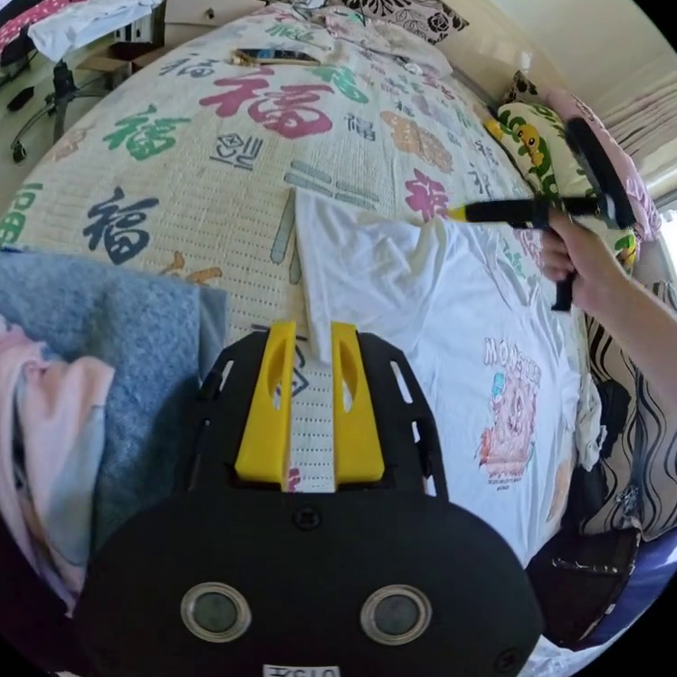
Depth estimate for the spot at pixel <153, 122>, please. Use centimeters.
Depth: 23.2cm.

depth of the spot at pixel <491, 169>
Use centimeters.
It's about 72.5cm away.

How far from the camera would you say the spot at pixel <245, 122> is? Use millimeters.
305mm from the camera.

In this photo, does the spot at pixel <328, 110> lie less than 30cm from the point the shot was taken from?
No

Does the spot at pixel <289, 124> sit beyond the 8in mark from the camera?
Yes

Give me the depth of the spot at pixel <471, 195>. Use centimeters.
About 57.5cm from the camera.

